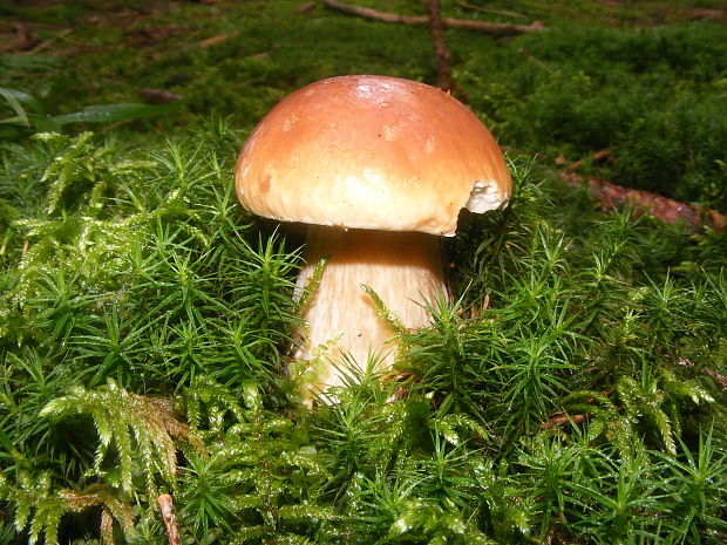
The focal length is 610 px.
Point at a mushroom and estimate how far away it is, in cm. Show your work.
Position in the image: (368, 202)
Edges: (340, 385), (387, 77)
Size in pixels = sqrt((387 - 340)**2 + (385 - 77)**2) = 312 px
Physical size ~ 8.9 cm
Distance from the camera = focal length * physical size / size in pixels = 610 * 8.9 / 312 = 17.4 cm
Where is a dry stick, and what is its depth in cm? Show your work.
Position in the image: (646, 203)
Edges: (561, 178), (726, 225)
Size in pixels = sqrt((726 - 561)**2 + (225 - 178)**2) = 172 px
Physical size ~ 8.5 cm
Distance from the camera = focal length * physical size / size in pixels = 610 * 8.5 / 172 = 30.1 cm
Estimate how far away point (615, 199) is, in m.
0.308
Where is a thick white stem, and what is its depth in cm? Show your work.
Position in the image: (353, 306)
Edges: (308, 387), (414, 233)
Size in pixels = sqrt((414 - 308)**2 + (387 - 233)**2) = 187 px
Physical size ~ 6.1 cm
Distance from the camera = focal length * physical size / size in pixels = 610 * 6.1 / 187 = 19.9 cm
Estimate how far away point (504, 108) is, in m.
0.369
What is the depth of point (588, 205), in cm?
29.5
